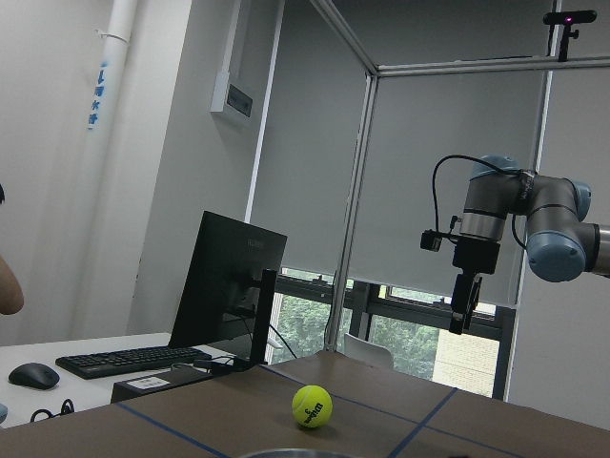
**Question:** quick check: the spot at 509,114 or the spot at 538,425 closer to cam?
**Answer:** The spot at 538,425 is nearer.

**Question:** How far is the spot at 538,425 from the spot at 75,337? Roughly is fine.
**Answer:** Close to 7 ft.

**Question:** I'd like the distance from the camera to the spot at 121,197. Roughly is fine.
**Answer:** Maybe 8 ft.

**Question:** So how far away from us is the spot at 303,176 in this picture? Roughly is fine.
**Answer:** Estimated at 10 ft.

